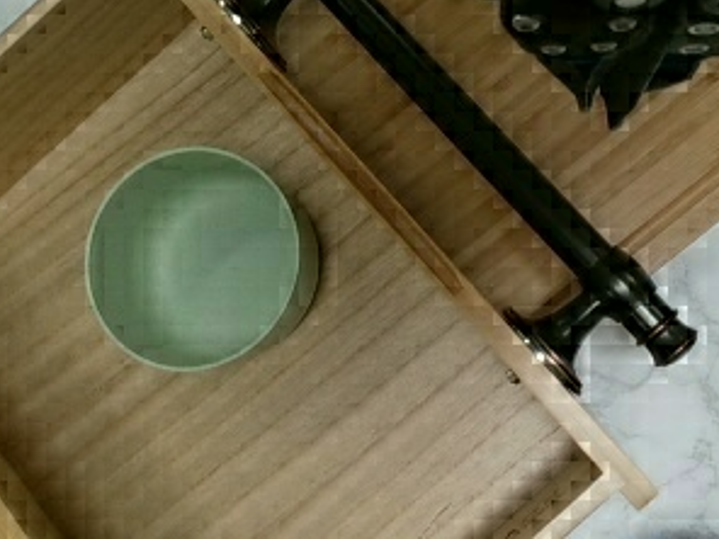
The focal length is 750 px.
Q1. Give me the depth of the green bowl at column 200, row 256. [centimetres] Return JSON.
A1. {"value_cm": 42.6}

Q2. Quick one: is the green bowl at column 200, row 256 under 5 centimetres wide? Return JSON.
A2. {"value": false}

